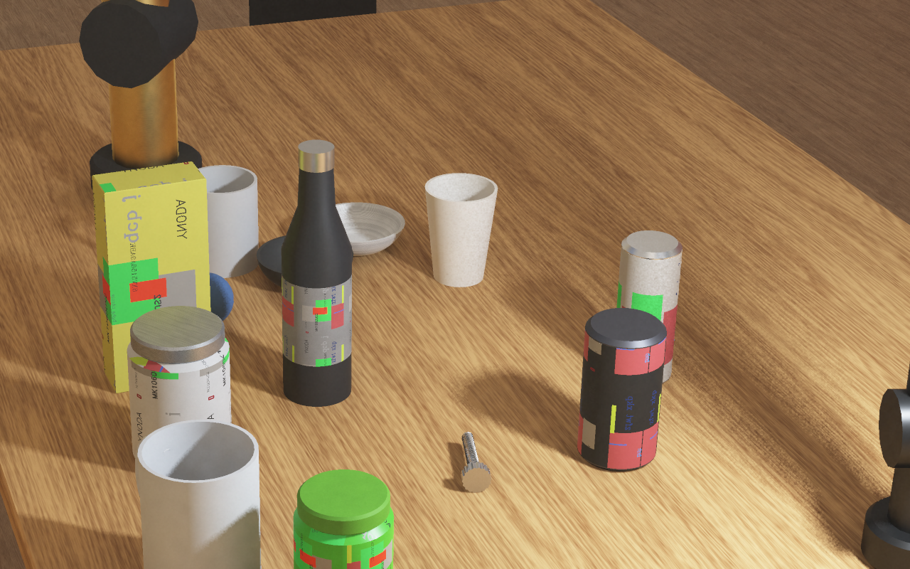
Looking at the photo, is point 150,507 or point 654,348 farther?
point 654,348

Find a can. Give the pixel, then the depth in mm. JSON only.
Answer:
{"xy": [621, 389], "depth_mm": 1522}

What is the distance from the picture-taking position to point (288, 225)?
197.3cm

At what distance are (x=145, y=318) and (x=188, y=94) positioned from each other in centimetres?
82.0

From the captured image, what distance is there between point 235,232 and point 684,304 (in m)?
0.441

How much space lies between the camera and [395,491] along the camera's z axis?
1524 millimetres

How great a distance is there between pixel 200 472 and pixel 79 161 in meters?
0.783

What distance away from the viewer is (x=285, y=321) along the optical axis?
5.318 ft

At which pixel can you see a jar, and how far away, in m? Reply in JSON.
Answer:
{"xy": [177, 369], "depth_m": 1.487}

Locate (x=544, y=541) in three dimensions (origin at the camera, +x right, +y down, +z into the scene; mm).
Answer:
(69, 199, 1467)

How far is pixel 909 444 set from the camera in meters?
1.381

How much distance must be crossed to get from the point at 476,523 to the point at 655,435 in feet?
0.580

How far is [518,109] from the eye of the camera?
2286mm

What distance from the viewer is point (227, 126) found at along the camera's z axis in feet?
7.253

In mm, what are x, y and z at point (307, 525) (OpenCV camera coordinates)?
(-102, 167, 1311)

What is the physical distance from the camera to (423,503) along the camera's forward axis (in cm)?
151.0

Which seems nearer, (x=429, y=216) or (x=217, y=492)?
(x=217, y=492)

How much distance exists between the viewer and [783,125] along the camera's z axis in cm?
466.5

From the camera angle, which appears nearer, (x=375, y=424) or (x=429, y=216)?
(x=375, y=424)
